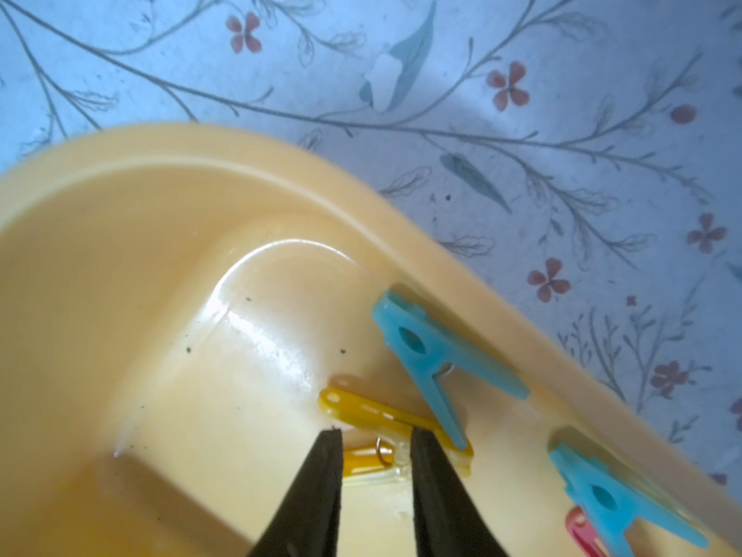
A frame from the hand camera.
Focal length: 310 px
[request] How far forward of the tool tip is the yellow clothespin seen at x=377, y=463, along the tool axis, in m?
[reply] 0.013m.
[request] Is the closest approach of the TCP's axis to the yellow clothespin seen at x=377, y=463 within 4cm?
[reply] Yep
